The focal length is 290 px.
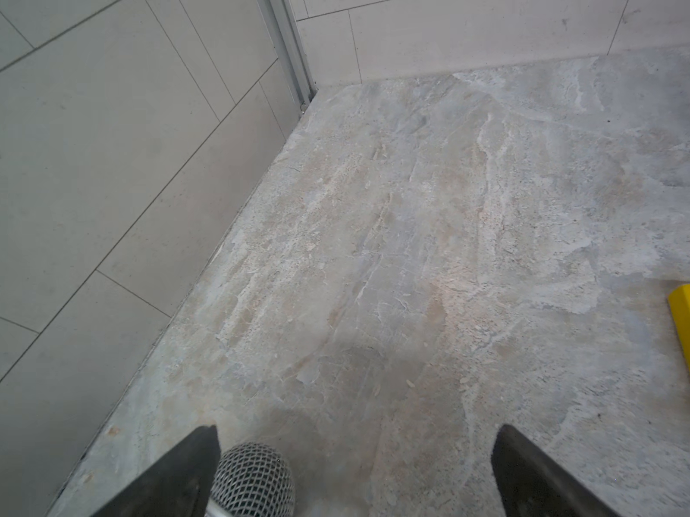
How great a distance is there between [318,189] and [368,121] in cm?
11.7

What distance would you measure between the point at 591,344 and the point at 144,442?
30.6 centimetres

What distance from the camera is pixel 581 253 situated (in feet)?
0.628

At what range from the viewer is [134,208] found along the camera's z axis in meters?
0.270

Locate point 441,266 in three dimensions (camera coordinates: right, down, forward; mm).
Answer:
(74, 6, 218)

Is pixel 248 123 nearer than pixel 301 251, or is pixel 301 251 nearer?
pixel 301 251

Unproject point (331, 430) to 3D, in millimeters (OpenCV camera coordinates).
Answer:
(-8, 99, 174)

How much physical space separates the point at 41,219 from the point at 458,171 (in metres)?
0.332

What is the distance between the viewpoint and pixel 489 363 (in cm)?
17.0

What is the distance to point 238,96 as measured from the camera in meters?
0.361

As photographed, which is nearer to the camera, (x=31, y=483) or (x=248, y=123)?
(x=31, y=483)

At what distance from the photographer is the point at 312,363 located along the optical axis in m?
0.203

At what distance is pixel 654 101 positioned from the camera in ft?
0.814

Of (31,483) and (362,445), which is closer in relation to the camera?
(362,445)

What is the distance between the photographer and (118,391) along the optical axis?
25.9 cm

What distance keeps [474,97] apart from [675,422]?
0.313 m

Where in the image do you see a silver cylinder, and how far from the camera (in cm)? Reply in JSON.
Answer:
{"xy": [251, 479], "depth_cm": 13.6}

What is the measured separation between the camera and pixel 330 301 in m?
0.230
